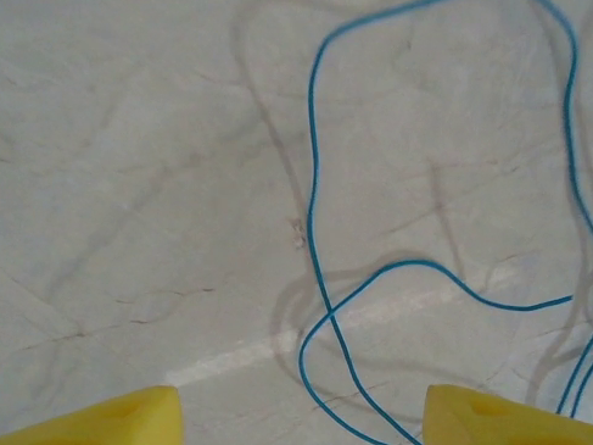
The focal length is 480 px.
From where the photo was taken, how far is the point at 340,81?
0.171 metres

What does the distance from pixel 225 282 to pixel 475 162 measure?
106mm

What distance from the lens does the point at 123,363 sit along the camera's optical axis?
18.1cm

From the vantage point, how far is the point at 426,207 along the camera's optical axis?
0.184 metres

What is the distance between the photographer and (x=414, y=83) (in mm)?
175

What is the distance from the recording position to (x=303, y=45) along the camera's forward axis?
0.168m

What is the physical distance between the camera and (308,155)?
0.175 meters

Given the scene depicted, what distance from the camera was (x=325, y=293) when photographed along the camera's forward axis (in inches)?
7.30

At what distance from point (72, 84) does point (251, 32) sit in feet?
0.206

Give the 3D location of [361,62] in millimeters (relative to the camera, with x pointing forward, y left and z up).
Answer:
(171, -23, 57)

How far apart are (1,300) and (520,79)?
20.8cm

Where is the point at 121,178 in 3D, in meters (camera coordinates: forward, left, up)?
(0.168, 0.062, 0.015)

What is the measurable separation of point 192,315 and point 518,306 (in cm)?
13.2

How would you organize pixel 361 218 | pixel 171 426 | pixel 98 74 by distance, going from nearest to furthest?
pixel 171 426, pixel 98 74, pixel 361 218

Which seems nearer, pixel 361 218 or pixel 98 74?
pixel 98 74

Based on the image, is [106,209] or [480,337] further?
[480,337]

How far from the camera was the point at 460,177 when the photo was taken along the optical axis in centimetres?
18.4
